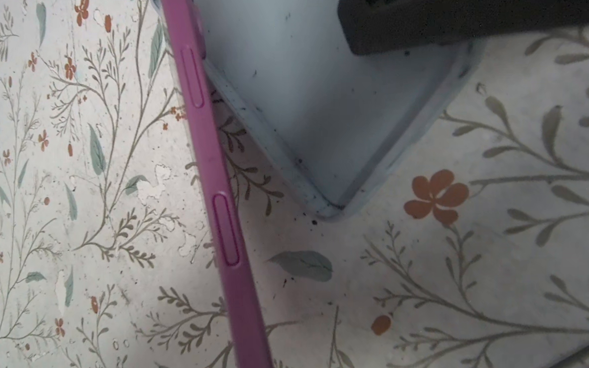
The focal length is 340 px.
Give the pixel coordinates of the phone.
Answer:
[215,176]

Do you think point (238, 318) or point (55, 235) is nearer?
point (238, 318)

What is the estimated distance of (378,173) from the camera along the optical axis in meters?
0.122

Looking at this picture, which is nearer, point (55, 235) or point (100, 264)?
point (100, 264)

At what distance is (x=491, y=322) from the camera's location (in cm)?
11.3

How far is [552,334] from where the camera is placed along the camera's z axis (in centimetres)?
10.6

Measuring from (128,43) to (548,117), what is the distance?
0.640 ft

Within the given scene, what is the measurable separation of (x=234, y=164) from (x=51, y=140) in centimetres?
16.6

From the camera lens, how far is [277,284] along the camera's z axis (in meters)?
0.148

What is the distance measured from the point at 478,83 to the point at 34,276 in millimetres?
319

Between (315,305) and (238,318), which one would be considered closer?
(238,318)

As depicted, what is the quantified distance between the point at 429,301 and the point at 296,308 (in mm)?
54

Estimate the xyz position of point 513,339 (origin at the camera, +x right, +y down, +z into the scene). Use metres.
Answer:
(0.069, 0.047, 0.110)

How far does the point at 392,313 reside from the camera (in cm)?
12.7

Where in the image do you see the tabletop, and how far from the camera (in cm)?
(537,217), 10.7 cm

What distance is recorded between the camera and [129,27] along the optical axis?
0.186 meters

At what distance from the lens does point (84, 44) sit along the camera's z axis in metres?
0.206

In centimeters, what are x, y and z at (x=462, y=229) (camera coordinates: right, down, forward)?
(5.5, 1.5, 11.5)

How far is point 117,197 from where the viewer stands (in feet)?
0.650
